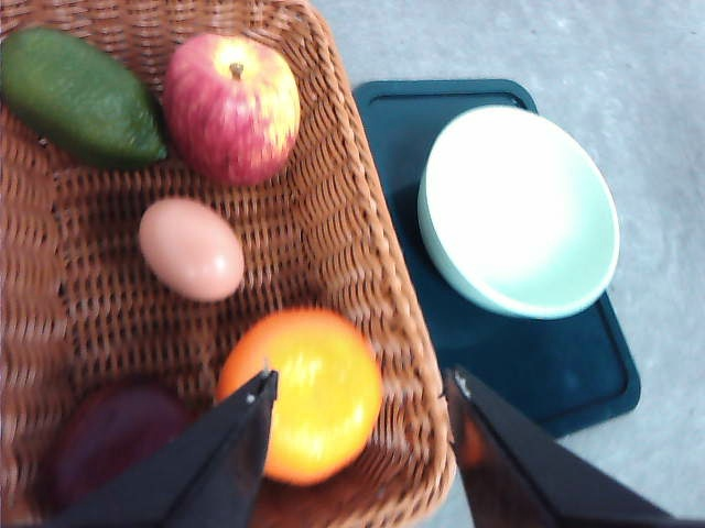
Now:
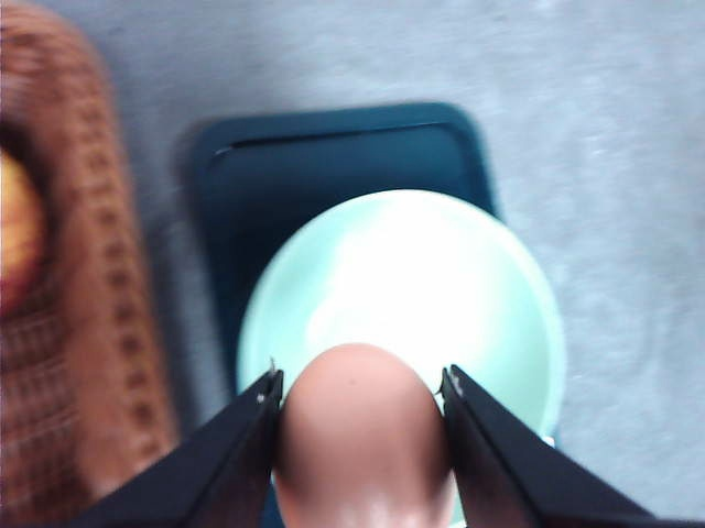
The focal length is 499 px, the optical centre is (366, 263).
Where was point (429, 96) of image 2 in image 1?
[494, 77]
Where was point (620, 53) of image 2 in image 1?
[617, 58]
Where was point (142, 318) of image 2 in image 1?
[371, 165]
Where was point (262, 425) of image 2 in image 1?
on the gripper
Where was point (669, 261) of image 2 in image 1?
[672, 197]
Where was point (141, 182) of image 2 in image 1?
hidden
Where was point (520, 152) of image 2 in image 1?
[559, 117]
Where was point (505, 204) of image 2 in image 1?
hidden
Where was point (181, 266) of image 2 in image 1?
hidden
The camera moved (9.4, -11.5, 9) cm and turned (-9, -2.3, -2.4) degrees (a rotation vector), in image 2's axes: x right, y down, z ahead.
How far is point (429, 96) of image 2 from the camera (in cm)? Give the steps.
Same point in image 1: (494, 77)
Lens distortion: small
Corrected for the turn = (494, 77) rotated by (9, 2.3, 2.4) degrees = (536, -15)
Parallax in y = -15 - 96 = -111 px
Pixels from centre = -15 - 263 = -278 px
Depth = (focal length × move down - pixels from centre × move ahead) / parallax = (499 × (-11.5) - (-278) × 9) / (-111) = (-5738.5 - (-2502)) / (-111) = -3236.5 / (-111) = 29.2 cm
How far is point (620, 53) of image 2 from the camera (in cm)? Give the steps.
Same point in image 1: (617, 58)
Lens distortion: small
Corrected for the turn = (617, 58) rotated by (9, 2.3, 2.4) degrees = (676, -34)
Parallax in y = -34 - 53 = -87 px
Pixels from centre = -34 - 263 = -297 px
Depth = (focal length × move down - pixels from centre × move ahead) / parallax = (499 × (-11.5) - (-297) × 9) / (-87) = (-5738.5 - (-2673)) / (-87) = -3065.5 / (-87) = 35.2 cm
